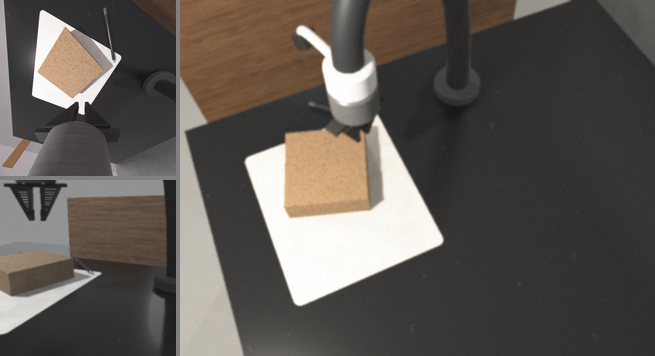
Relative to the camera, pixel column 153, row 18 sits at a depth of 53.8 cm.
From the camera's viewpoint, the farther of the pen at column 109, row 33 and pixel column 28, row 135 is pixel column 28, row 135.
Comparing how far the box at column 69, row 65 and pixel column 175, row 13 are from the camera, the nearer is the box at column 69, row 65.
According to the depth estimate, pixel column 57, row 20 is 18.4 cm from the camera.
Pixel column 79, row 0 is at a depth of 16.5 cm.
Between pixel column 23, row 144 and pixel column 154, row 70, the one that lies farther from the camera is pixel column 23, row 144.
